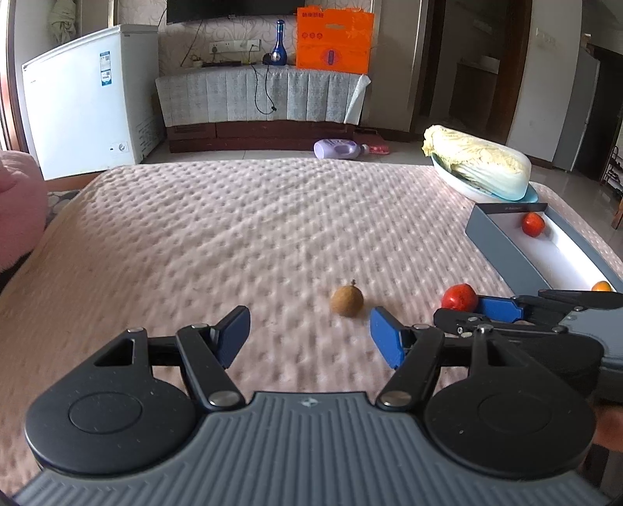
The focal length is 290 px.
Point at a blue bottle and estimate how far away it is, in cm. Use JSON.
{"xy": [277, 55], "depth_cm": 154.1}
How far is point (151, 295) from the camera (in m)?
0.22
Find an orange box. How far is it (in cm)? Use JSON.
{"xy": [334, 39], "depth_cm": 128.8}
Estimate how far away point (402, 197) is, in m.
0.38
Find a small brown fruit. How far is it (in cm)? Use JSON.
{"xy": [347, 301], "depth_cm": 21.6}
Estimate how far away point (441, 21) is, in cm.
230.8
